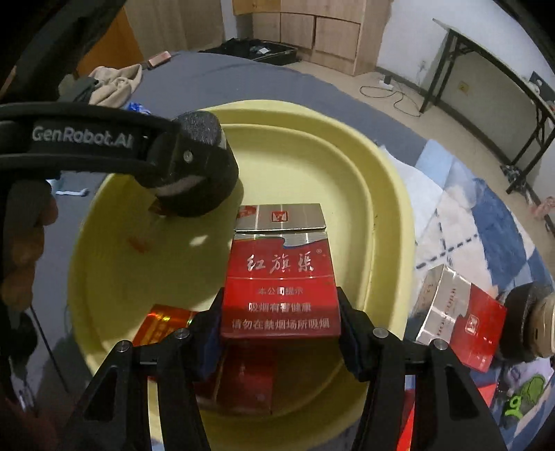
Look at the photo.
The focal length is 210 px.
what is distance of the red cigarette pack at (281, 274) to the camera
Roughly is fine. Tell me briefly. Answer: 11cm from the camera.
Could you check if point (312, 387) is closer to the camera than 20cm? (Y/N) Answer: Y.
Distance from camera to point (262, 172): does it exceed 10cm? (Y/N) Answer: Y.
